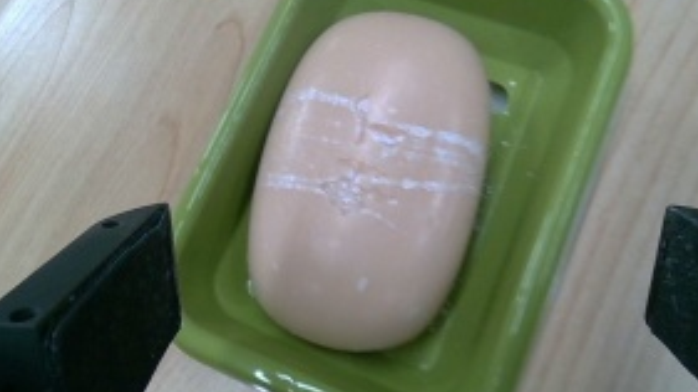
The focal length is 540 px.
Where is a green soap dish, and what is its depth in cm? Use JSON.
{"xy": [562, 73], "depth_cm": 15.5}
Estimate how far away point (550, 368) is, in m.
0.15
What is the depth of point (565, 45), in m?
0.15
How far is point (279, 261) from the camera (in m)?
0.14
